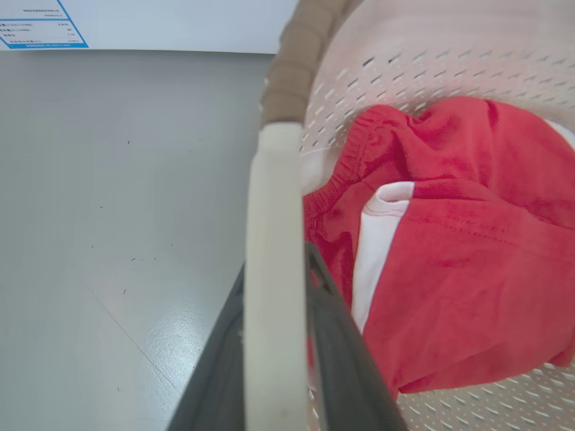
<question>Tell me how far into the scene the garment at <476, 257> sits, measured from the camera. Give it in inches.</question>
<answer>5.3</answer>
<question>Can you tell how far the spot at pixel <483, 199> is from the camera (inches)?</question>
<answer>5.3</answer>
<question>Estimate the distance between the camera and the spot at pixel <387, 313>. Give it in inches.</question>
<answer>5.4</answer>
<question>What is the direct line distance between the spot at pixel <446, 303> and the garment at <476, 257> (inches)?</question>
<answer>1.0</answer>
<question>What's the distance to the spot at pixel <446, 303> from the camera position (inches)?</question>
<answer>5.4</answer>
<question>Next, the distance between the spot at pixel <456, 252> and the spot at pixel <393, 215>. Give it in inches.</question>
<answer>1.4</answer>
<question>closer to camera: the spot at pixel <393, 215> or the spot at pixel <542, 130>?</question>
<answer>spot at pixel <393, 215></answer>
